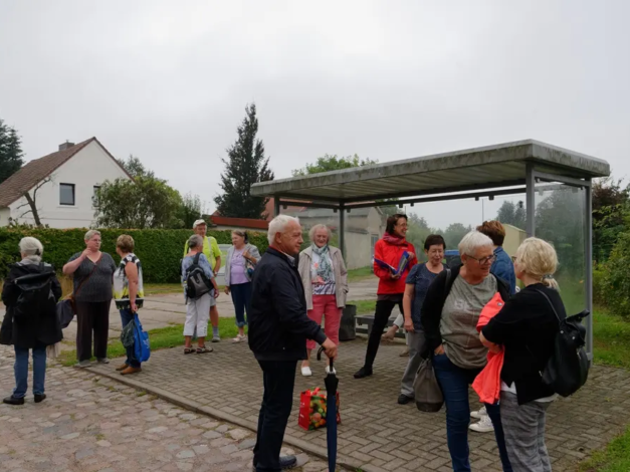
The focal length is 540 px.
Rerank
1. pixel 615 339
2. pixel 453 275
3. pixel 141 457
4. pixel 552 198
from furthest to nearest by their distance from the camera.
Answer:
pixel 615 339 → pixel 552 198 → pixel 141 457 → pixel 453 275

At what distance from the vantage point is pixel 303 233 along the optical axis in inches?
392

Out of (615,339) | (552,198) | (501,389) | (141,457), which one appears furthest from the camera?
(615,339)

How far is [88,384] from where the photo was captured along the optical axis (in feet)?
21.8

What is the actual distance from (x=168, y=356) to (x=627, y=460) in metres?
6.16

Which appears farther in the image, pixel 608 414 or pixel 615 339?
pixel 615 339

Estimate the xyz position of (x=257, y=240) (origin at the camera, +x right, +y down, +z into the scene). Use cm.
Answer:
(-298, 24, 2824)

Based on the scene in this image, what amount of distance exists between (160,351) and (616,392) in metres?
6.30

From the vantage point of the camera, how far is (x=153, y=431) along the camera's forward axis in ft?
16.1

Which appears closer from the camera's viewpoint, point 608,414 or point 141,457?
point 141,457

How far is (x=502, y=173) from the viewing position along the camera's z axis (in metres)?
7.13

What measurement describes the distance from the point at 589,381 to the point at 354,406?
298 centimetres

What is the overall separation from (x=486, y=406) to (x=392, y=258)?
10.6 ft

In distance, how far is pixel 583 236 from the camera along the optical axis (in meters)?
7.30

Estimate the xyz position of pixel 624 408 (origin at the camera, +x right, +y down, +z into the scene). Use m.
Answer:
(3.05, 1.70, 5.37)

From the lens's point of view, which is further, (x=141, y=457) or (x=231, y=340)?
(x=231, y=340)

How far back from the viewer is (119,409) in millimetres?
5602

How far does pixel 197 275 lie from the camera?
795cm

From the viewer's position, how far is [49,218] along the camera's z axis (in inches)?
1321

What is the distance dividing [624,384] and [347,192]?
4.97m

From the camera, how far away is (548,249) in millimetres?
2931

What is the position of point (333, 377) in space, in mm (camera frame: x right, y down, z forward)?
(122, 951, 3657)

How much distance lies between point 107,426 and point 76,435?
295 millimetres
